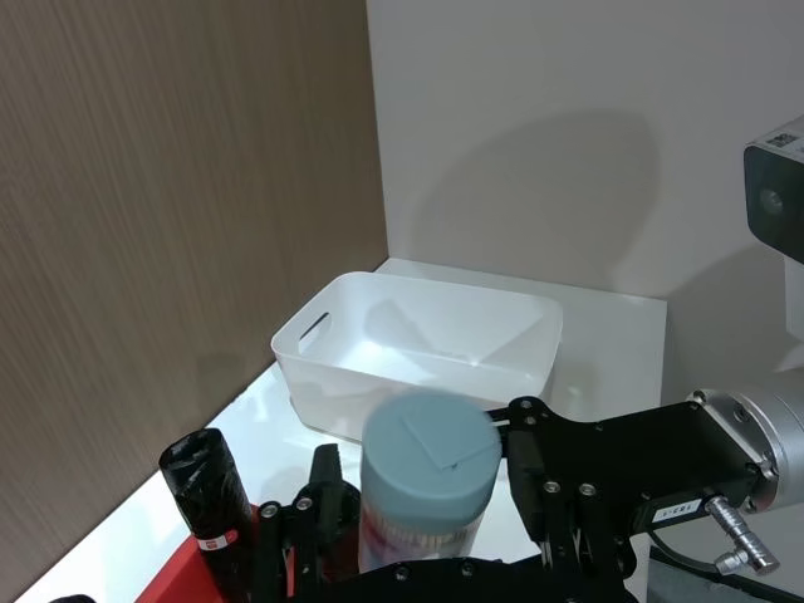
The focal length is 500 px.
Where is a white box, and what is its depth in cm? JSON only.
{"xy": [378, 336], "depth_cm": 71.0}
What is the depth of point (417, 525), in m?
0.163
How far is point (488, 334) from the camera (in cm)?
63.9
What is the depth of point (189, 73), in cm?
50.0
